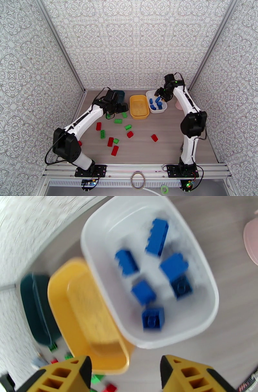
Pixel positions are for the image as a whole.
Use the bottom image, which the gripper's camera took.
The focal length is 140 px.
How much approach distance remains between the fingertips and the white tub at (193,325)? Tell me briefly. 77 millimetres more.
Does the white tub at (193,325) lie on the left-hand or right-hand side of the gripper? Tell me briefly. Going by the photo, right.
